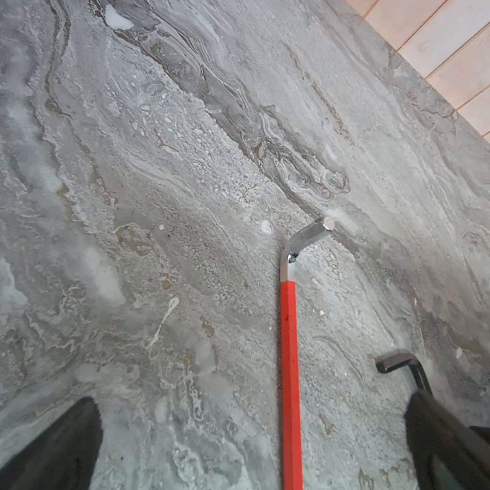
Sideways distance, fingertips to the red handle?
Options: left 2.3 centimetres | right 2.3 centimetres
right 2.3 centimetres
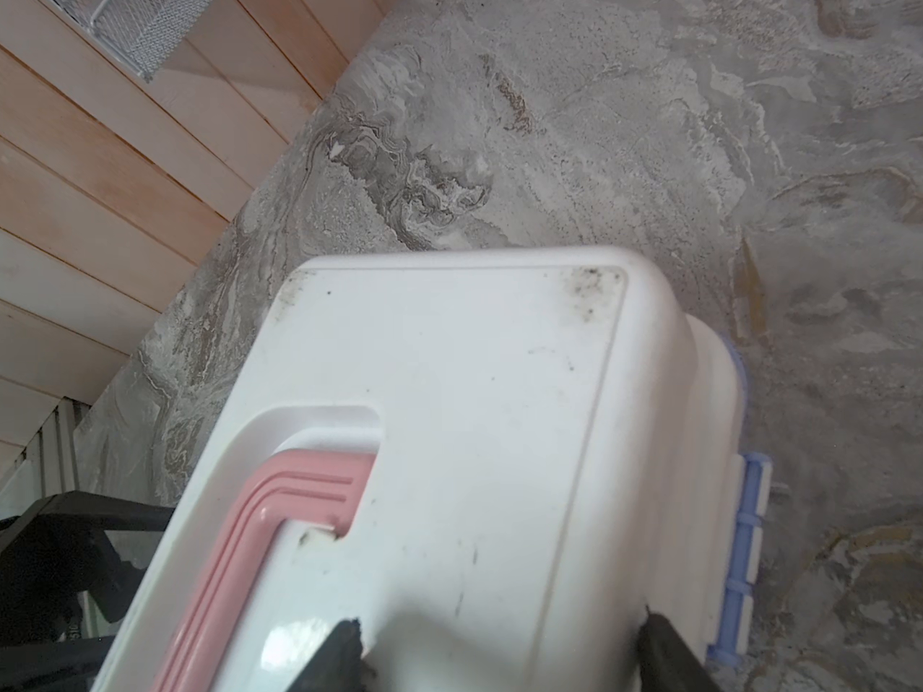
Sideways distance, fingertips to the pink handle?
Options: right 4.8 centimetres | left 4.8 centimetres
left 4.8 centimetres
